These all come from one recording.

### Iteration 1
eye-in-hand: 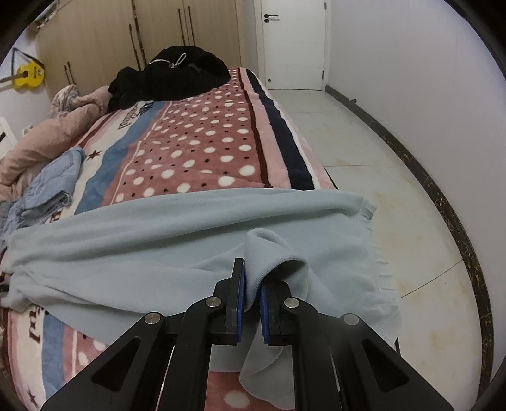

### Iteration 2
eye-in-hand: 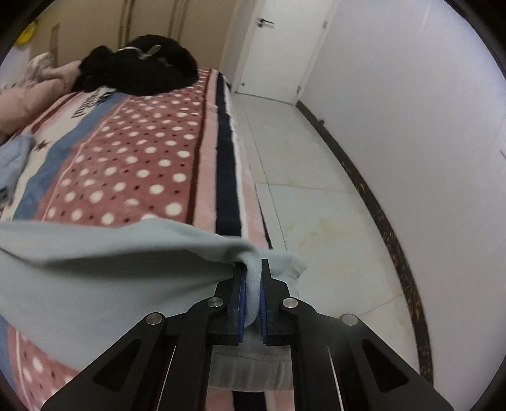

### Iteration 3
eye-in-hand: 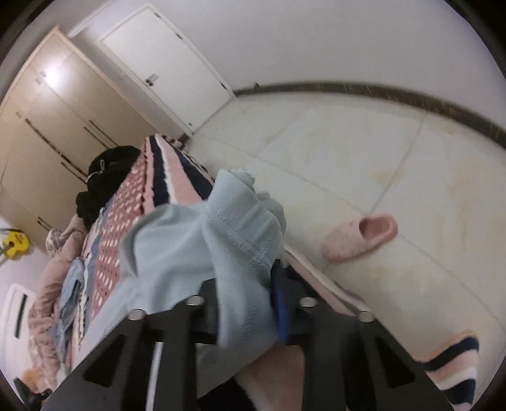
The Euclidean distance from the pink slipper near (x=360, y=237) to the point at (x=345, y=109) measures 89.8 cm.
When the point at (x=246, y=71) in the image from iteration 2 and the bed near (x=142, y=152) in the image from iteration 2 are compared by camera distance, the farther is the point at (x=246, y=71) in the image from iteration 2.
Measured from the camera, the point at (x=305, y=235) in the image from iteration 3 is 71.1 cm away.
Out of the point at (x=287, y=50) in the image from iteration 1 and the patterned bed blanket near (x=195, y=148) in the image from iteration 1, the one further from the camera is the point at (x=287, y=50) in the image from iteration 1.
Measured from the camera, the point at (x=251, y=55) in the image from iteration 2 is 166.8 cm away.
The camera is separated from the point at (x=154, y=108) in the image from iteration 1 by 53.6 cm.
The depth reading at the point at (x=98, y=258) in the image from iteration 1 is 19.9 cm.
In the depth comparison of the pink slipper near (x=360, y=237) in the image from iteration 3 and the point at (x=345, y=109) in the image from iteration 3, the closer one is the pink slipper near (x=360, y=237) in the image from iteration 3.
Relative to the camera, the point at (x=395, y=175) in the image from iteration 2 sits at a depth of 103.5 cm.
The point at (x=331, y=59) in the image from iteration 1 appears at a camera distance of 165.4 cm.
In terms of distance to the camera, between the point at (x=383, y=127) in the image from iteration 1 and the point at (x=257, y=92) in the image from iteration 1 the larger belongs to the point at (x=383, y=127) in the image from iteration 1.
